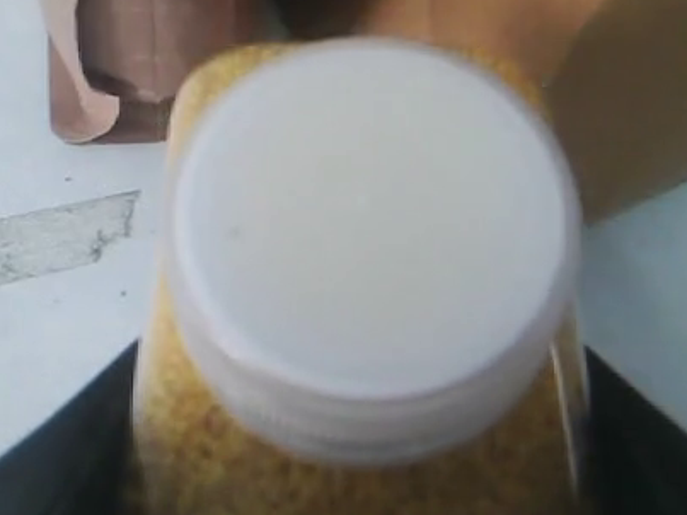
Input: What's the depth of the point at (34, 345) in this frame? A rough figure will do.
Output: 0.24 meters.
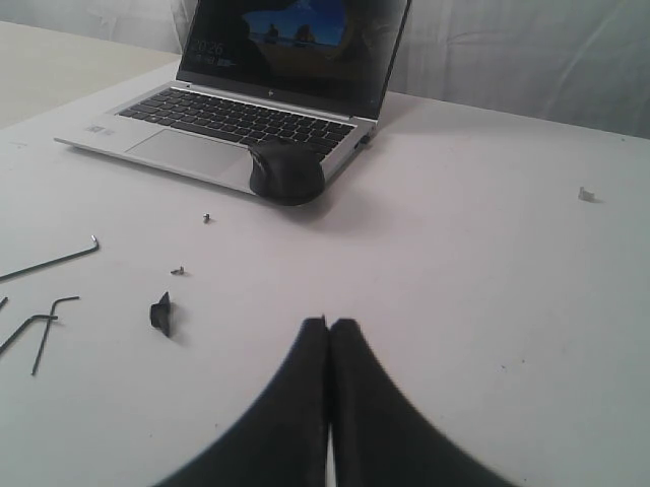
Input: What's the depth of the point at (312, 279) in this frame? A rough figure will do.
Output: 0.38 meters.
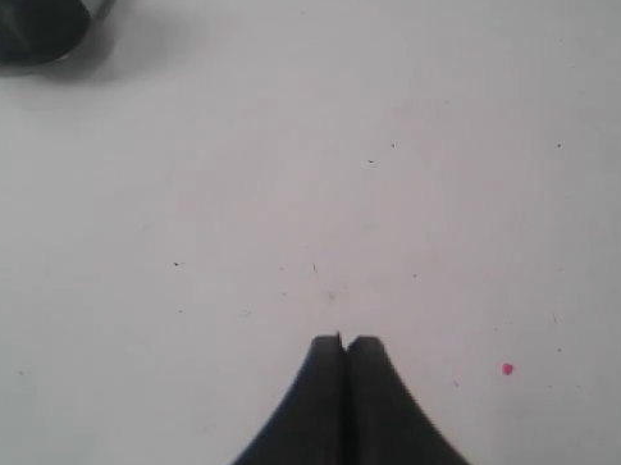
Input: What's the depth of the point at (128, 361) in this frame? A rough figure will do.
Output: 0.26 meters.
